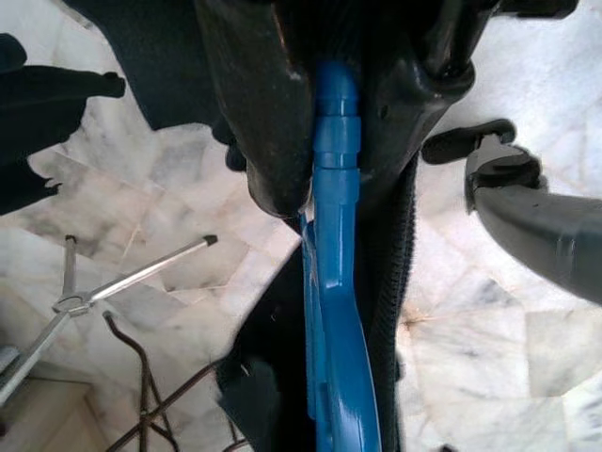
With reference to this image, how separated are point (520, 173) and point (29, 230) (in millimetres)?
1279

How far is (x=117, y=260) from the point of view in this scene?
1.12 meters

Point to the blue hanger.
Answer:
(335, 235)

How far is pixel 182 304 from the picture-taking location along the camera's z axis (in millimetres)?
1153

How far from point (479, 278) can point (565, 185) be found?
0.29 meters

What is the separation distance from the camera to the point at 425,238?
3.008ft

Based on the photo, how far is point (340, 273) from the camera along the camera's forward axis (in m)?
0.07

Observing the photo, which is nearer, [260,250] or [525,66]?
[525,66]

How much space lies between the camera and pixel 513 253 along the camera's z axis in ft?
1.14

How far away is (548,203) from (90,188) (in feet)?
3.47

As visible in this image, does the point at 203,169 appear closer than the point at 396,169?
No

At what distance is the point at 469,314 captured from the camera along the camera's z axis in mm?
997

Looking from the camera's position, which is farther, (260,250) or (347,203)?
(260,250)

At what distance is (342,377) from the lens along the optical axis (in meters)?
0.07

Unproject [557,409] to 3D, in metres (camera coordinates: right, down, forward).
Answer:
(0.777, 0.530, 1.108)

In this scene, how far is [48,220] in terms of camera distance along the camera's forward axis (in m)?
1.10

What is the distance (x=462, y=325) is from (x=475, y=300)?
87mm

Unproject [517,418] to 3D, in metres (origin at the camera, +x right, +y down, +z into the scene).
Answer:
(0.681, 0.577, 1.146)
